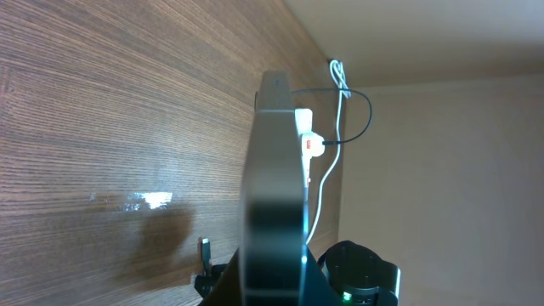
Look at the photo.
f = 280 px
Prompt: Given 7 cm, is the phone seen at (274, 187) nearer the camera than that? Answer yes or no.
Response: yes

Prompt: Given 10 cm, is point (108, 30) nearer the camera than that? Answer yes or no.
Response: no

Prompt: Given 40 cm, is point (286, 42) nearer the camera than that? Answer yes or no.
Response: no

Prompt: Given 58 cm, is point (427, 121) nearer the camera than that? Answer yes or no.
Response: no

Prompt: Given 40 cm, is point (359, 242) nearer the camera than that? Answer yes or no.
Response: no

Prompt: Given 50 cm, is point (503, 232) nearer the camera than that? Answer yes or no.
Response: no

